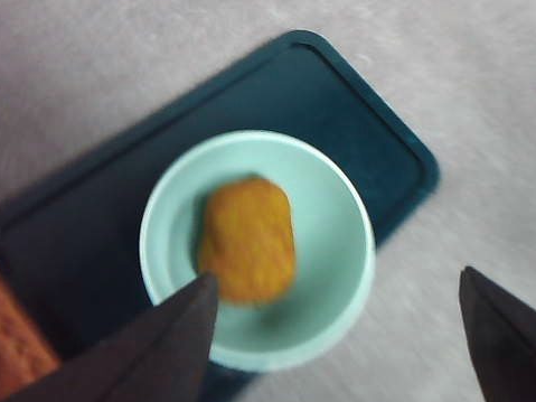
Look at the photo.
Projected onto the approach axis, the distance from the fingertips to the brown fruit @ 246,248 comes to 140 mm.
Only counting the approach direction, the green bowl @ 276,335 is forward of the fingertip plane by 118 mm.
The up/down offset of the green bowl @ 276,335 from the tool axis, in the end effector's frame, is 112 mm down.
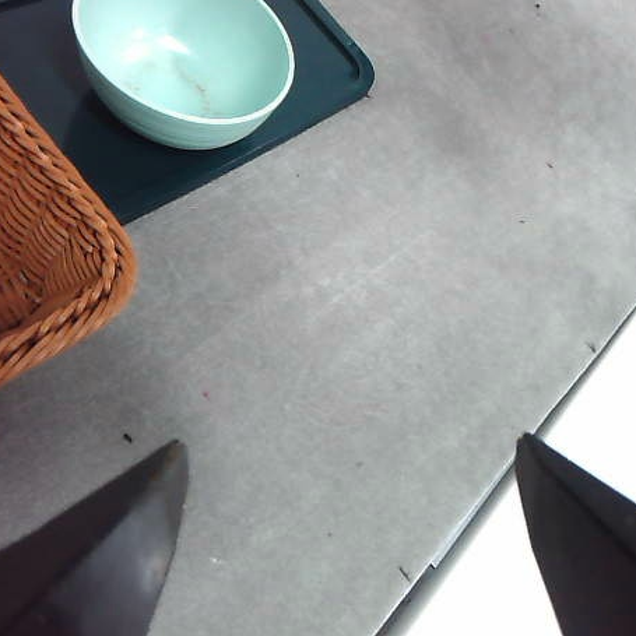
Projected onto the approach axis, the distance from the fingertips to the dark tray @ 18,23 comes to 310 mm.
Only counting the approach direction, the bowl @ 186,56 is forward of the fingertip plane by 339 mm.
The up/down offset of the dark tray @ 18,23 from the tool axis, in the end effector's frame, is 94 mm up.
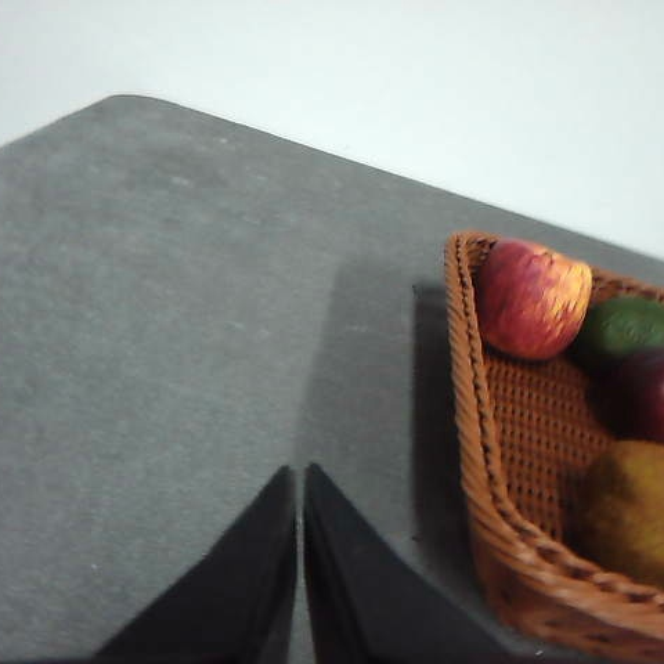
Projected onto the approach axis, the distance from the fingertips to the basket @ 531,436 comes to 198 mm.
Only counting the approach direction, the green fruit @ 652,522 is forward of the fingertip plane by 102 mm.
The up/down offset of the green fruit @ 652,522 from the tool axis, in the end effector's frame, is 86 mm down.
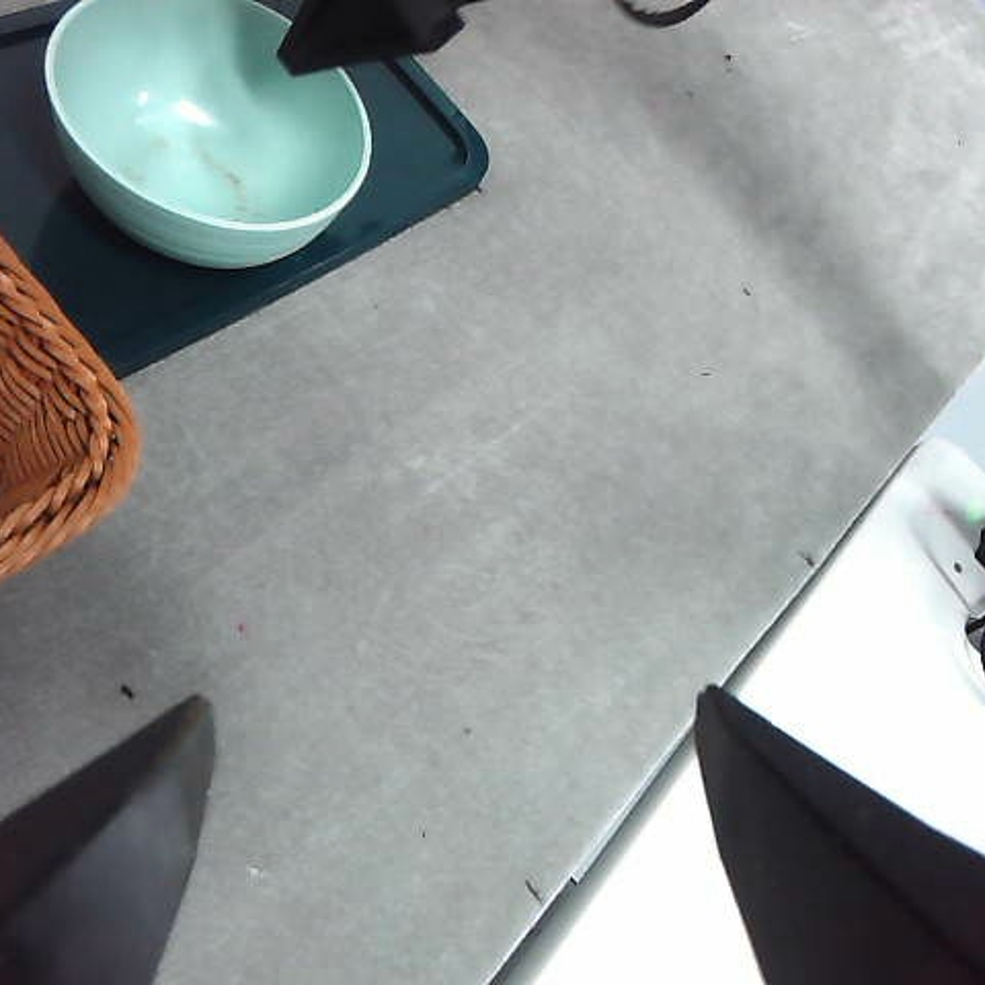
Projected onto the approach axis, the distance from the fingertips to the bowl @ 222,159 comes to 334 mm.
The up/down offset of the bowl @ 222,159 from the tool axis, in the end effector's frame, is 65 mm up.
